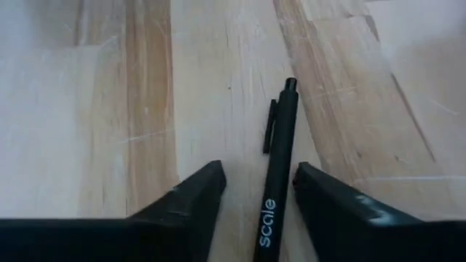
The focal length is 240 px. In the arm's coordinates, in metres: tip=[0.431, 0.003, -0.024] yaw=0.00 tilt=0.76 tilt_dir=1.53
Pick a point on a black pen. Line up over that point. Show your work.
Black pen: pixel (277, 175)
Where the gripper would land: (259, 172)
Gap right in the picture: about 0.003 m
Gap up in the picture: about -0.007 m
Picture right, in the arm's axes = (cos(yaw), sin(yaw)) = (cos(0.00), sin(0.00)) = (1.000, 0.000)
Picture up, in the arm's axes = (-sin(yaw), cos(yaw)) = (0.000, 1.000)
Move = gap right * picture right + gap up * picture up = 0.003 * (1.000, 0.000) + (-0.007) * (0.000, 1.000) = (0.003, -0.007) m
New position = tip + move = (0.431, 0.003) + (0.003, -0.007) = (0.434, -0.004) m
Distance to move = sqrt(0.003^2 + (-0.007)^2) = 0.008 m
Lined up before the move (within 0.02 m)? 0.008 < 0.02, so yes
